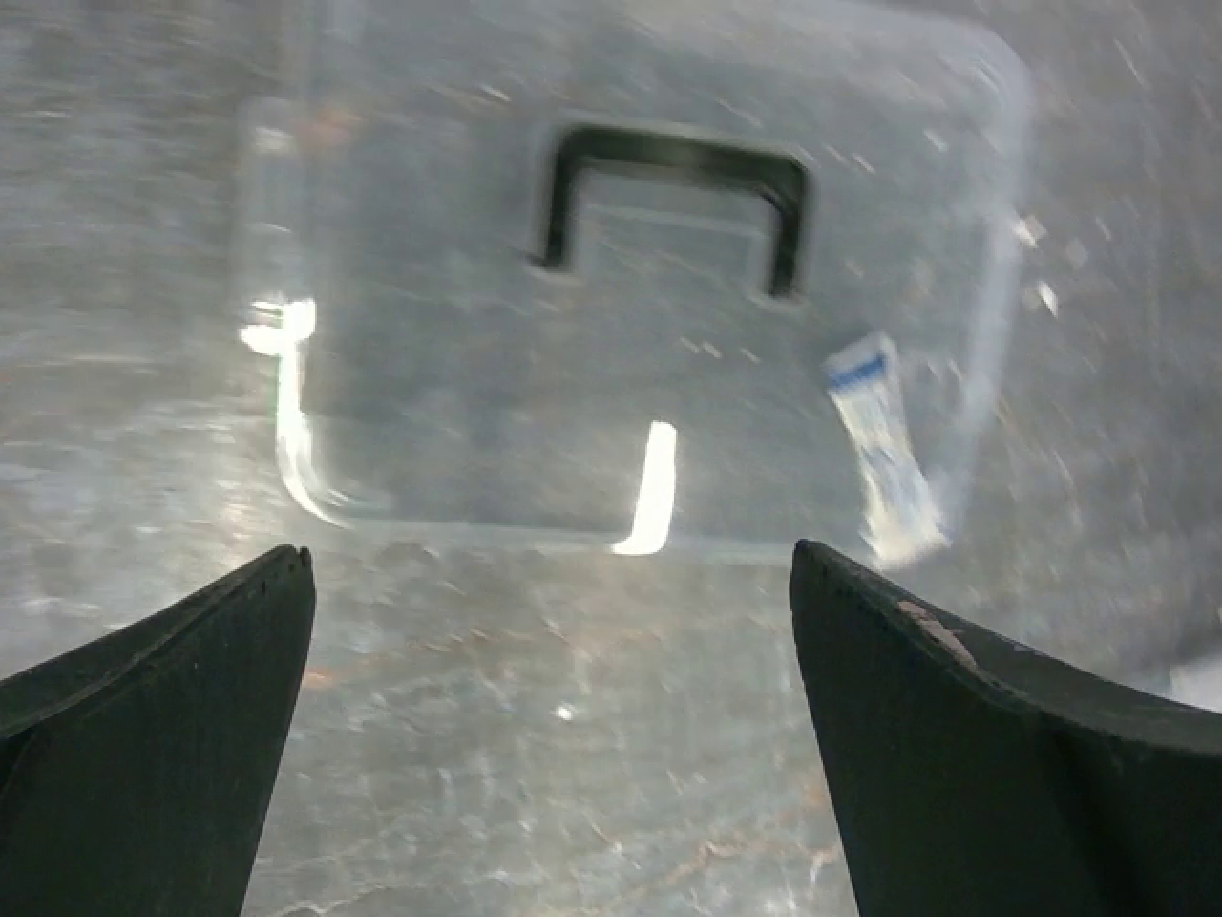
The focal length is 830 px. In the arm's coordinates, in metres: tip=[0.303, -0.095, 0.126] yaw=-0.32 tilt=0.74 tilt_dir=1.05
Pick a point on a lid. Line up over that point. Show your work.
Lid: pixel (632, 220)
Going straight down, the gripper lands at: (487, 464)
Offset right in the image: about 0.047 m
Offset up in the image: about 0.075 m
Image right, in the arm's axes = (cos(yaw), sin(yaw)) = (cos(-0.32), sin(-0.32)) = (0.949, -0.315)
Image up, in the arm's axes = (-sin(yaw), cos(yaw)) = (0.315, 0.949)
Move = offset right * image right + offset up * image up = 0.047 * (0.949, -0.315) + 0.075 * (0.315, 0.949) = (0.068, 0.056) m
New position = tip + move = (0.303, -0.095) + (0.068, 0.056) = (0.371, -0.039) m
Length of the move = sqrt(0.068^2 + 0.056^2) = 0.088 m
Lined up already (within 0.02 m)? 0.088 >= 0.02, so no
